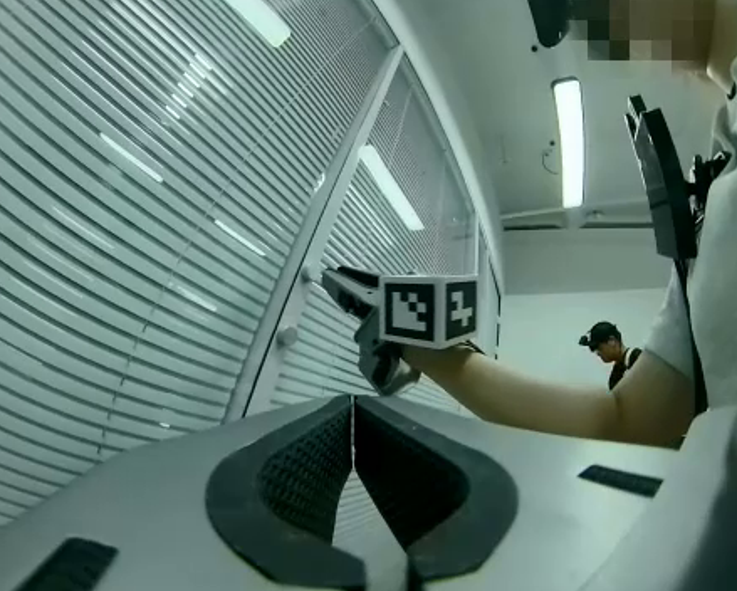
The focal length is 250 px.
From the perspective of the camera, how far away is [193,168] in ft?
0.91

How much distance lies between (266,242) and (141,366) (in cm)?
25.2

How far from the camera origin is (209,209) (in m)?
0.30

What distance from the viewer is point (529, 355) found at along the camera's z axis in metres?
2.34

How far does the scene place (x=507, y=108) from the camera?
79.57 inches

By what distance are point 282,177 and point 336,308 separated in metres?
0.27

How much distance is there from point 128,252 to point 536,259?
367.6 centimetres

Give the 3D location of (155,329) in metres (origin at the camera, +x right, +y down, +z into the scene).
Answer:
(-0.258, 0.047, 0.250)

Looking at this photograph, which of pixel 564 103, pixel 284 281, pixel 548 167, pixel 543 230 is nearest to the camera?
pixel 284 281

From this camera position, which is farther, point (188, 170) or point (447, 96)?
point (447, 96)

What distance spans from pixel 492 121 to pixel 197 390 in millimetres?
3146

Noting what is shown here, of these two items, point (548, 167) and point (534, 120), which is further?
point (548, 167)

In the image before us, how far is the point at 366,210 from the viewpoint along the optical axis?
1.960ft

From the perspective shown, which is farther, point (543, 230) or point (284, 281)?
point (543, 230)

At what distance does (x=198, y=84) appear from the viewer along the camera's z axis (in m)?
0.26

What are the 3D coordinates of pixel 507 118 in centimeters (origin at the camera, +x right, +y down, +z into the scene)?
(149.0, -181.7, 212.0)

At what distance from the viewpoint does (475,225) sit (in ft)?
5.34

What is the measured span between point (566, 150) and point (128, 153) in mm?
2329

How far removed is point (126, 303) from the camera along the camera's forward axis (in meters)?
0.22

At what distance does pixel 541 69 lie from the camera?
1.57 metres

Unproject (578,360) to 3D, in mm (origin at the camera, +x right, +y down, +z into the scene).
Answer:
(2097, 675, 2138)

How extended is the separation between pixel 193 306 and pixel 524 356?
280.4 centimetres

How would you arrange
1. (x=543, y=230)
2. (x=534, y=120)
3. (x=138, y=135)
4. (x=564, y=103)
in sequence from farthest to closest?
(x=543, y=230) > (x=534, y=120) > (x=564, y=103) > (x=138, y=135)
